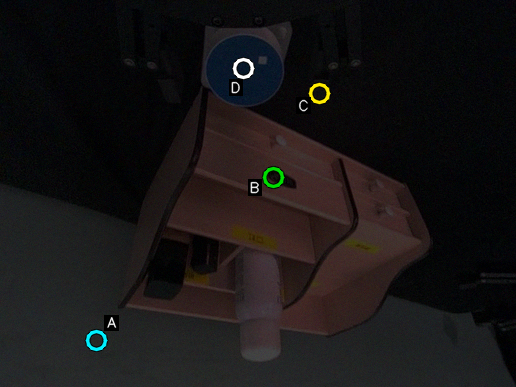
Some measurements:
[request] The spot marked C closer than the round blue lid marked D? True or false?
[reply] True
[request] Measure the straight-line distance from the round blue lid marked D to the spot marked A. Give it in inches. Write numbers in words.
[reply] Thirteen inches
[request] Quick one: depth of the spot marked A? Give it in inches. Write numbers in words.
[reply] Fourteen inches
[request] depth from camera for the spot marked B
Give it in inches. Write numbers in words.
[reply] Eleven inches
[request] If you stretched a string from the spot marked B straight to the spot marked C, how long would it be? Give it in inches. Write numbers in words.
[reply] Five inches
